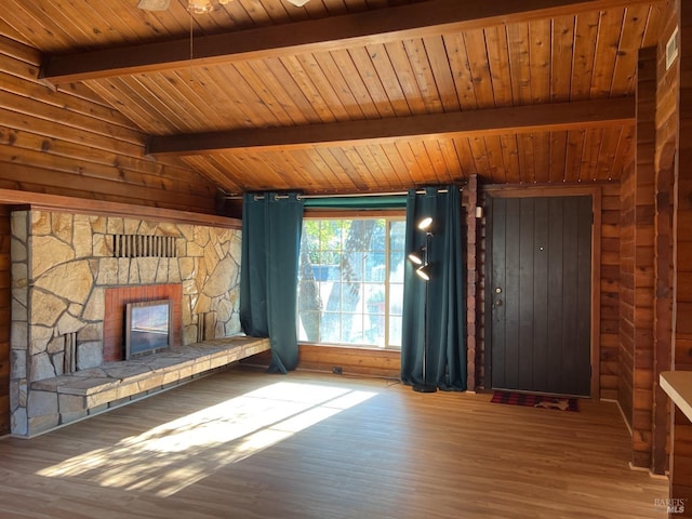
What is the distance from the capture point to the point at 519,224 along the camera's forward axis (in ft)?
17.5

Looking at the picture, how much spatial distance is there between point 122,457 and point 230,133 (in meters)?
2.97

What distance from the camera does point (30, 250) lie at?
3.86 meters

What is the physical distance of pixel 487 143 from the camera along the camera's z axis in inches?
184

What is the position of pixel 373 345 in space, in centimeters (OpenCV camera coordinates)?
(33, 103, 604)

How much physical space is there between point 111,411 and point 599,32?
15.8ft

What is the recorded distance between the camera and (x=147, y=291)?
5004 mm

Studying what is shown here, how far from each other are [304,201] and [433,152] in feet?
5.95

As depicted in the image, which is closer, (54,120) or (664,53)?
(664,53)

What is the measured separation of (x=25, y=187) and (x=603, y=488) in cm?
463

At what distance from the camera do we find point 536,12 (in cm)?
278

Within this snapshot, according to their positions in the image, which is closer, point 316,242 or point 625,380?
point 625,380

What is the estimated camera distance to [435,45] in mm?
3428

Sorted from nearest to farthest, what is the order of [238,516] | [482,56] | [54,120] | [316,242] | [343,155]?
[238,516] < [482,56] < [54,120] < [343,155] < [316,242]

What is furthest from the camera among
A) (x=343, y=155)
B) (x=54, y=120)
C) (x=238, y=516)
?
(x=343, y=155)

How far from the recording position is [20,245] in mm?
3877

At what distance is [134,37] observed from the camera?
3.61 metres

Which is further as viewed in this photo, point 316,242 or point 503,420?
point 316,242

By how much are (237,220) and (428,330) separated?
2711 millimetres

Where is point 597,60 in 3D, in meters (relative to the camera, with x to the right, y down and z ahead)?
(1.69, -1.34, 3.39)

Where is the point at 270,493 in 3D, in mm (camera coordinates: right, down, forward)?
(-446, 1390, 3000)

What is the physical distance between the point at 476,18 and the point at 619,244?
3.16 meters

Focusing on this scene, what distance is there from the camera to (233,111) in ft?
14.9
